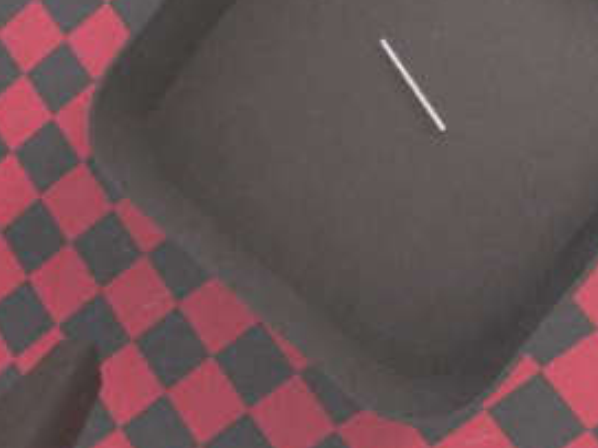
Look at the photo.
- Distance between pixel x=257, y=9 and the bin @ x=510, y=12 please
No need to be exact.
- About 119 mm.
- How far does the bin @ x=510, y=12 lie from the point of view of this shot? No need to be exact.
- About 268 mm.
- Which one is more distant from the lens: pixel x=257, y=9 or pixel x=151, y=208?
- Pixel x=257, y=9.
- what is distance between pixel x=585, y=78 and pixel x=151, y=208
No need to be exact.
- About 193 mm.
